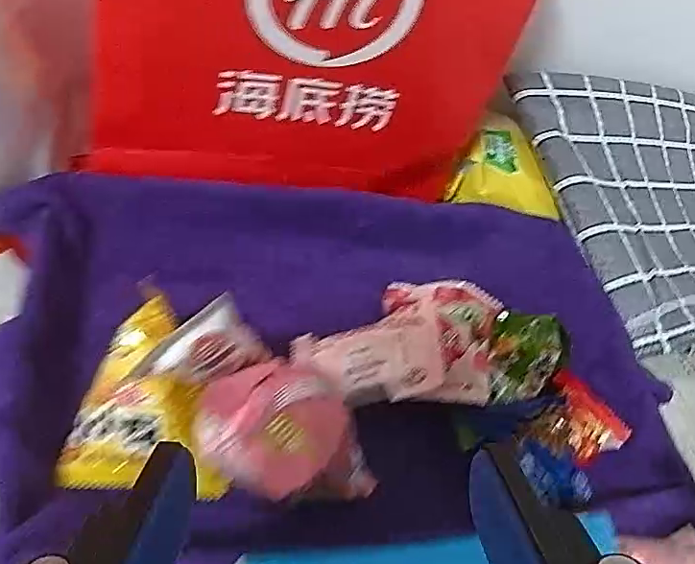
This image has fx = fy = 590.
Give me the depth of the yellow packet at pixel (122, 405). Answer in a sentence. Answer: From where the picture was taken, the yellow packet at pixel (122, 405) is about 216 mm away.
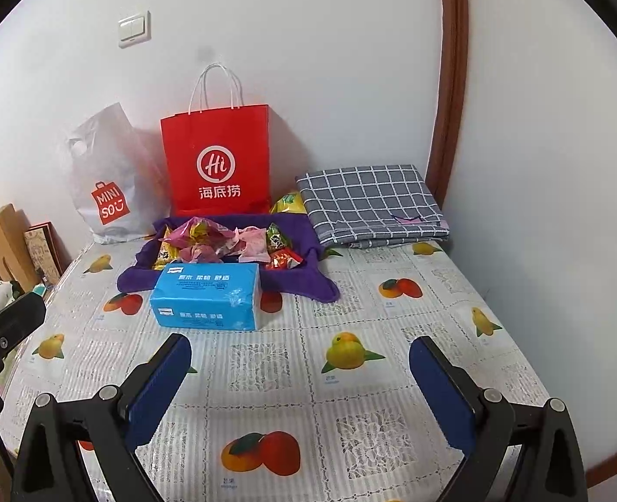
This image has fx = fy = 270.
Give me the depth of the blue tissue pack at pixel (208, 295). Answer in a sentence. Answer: From where the picture was taken, the blue tissue pack at pixel (208, 295) is about 336 mm away.
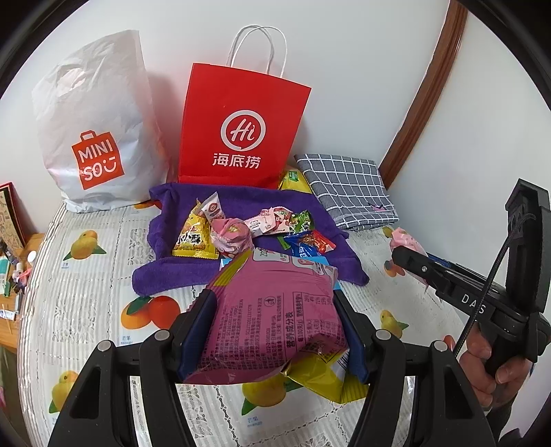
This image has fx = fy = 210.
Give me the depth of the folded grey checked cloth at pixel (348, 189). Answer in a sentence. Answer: From where the picture was taken, the folded grey checked cloth at pixel (348, 189) is about 561 mm away.
